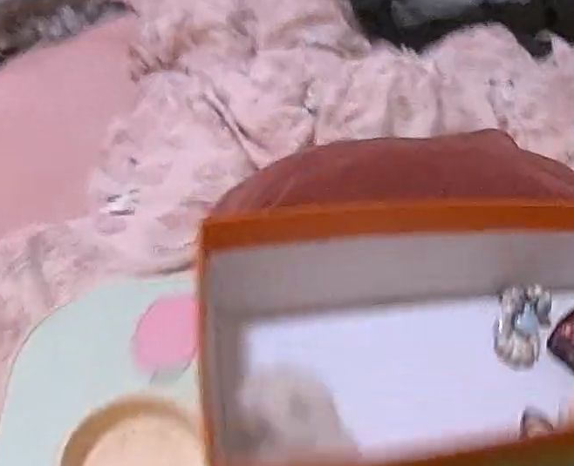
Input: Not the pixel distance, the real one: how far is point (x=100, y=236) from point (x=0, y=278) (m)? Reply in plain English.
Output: The distance from point (x=100, y=236) to point (x=0, y=278) is 0.112 meters.
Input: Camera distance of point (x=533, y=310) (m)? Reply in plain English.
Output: From the lens, point (x=533, y=310) is about 0.271 meters away.
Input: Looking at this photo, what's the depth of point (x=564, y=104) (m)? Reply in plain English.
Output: From where the picture was taken, point (x=564, y=104) is about 0.766 meters away.
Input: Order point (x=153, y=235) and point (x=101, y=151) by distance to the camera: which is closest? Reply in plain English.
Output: In the comparison between point (x=153, y=235) and point (x=101, y=151), the closer to the camera is point (x=153, y=235).
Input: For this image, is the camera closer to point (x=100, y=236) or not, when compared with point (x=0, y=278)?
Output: No
